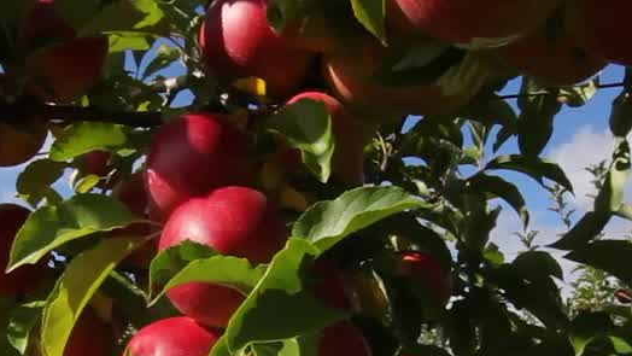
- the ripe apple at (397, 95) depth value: 20.4 inches
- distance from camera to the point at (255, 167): 22.8 inches
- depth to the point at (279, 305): 16.1 inches
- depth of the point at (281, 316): 16.1 inches
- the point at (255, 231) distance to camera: 19.9 inches
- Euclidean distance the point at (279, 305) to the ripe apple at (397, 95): 6.2 inches
